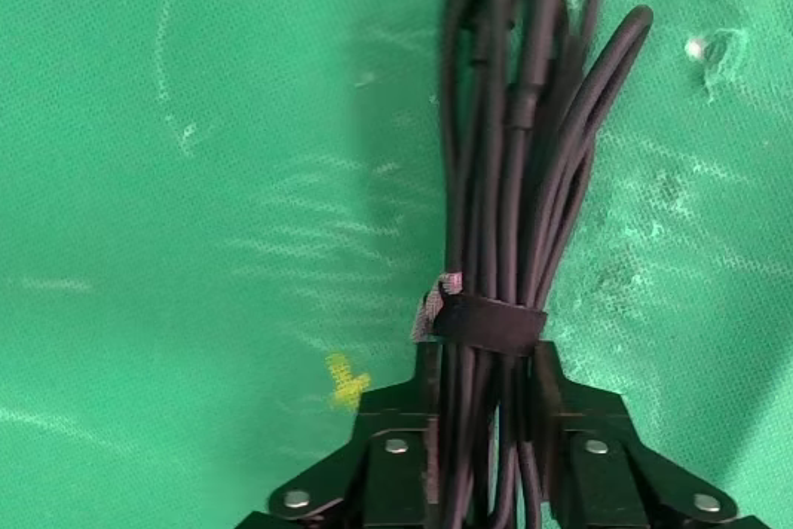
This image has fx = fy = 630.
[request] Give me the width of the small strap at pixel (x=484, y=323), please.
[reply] 0.011m
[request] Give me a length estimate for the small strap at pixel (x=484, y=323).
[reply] 0.024m
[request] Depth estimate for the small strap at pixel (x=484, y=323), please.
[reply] 0.141m
